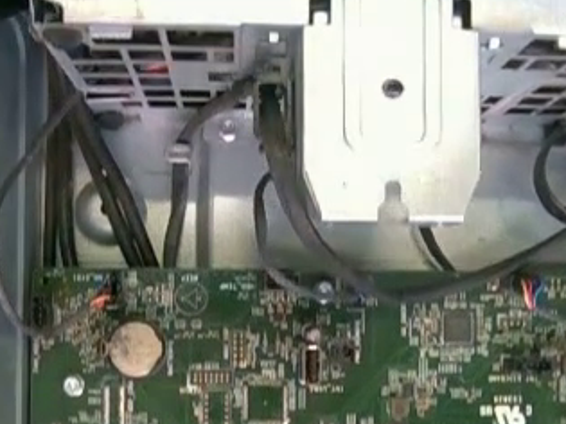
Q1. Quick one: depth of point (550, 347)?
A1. 27.5cm

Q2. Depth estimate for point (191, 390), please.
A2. 26.3cm

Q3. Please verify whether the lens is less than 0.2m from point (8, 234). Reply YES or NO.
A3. NO

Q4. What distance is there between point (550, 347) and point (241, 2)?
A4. 17.5cm

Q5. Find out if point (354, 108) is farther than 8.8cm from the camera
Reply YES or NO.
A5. YES

